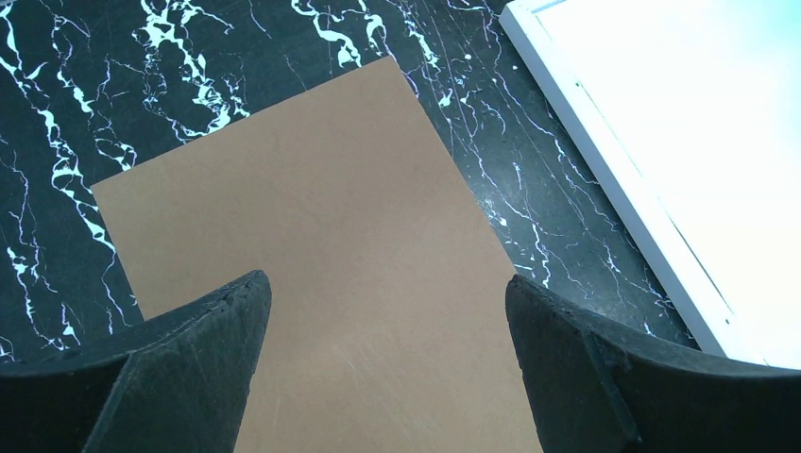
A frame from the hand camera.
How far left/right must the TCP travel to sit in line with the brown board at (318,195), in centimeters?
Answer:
6.5 centimeters left or so.
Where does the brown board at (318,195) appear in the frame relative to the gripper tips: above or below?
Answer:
The brown board at (318,195) appears above the gripper tips in the frame.
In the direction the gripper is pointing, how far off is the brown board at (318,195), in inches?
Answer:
About 7.0 inches along the axis.
